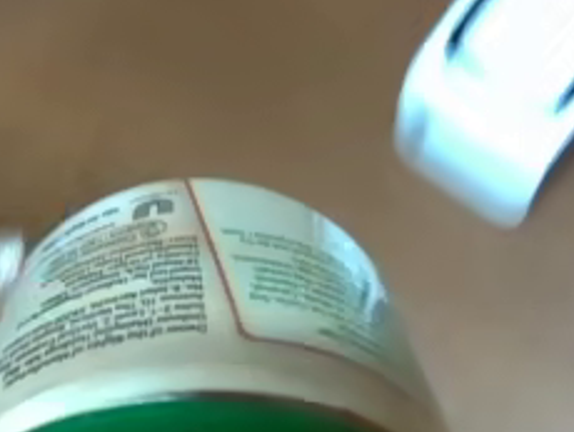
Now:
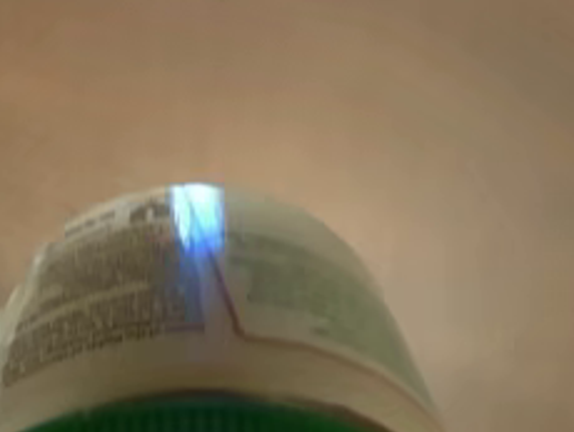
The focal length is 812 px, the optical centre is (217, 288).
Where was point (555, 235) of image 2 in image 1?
out of view
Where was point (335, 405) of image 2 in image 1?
on the gripper
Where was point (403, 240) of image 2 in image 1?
out of view
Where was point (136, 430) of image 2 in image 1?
on the gripper
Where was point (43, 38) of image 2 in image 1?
hidden
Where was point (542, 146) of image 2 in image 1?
out of view
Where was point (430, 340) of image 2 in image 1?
out of view
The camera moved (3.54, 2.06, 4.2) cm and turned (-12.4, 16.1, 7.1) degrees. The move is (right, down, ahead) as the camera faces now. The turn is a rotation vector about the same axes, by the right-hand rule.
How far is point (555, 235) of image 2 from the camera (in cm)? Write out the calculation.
In image 1: out of view, so can't triangulate
Depth by eye: about 39.0 cm
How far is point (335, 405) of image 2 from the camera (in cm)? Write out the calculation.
In image 1: it moves with the camera, so can't triangulate
Depth by eye: about 7.9 cm
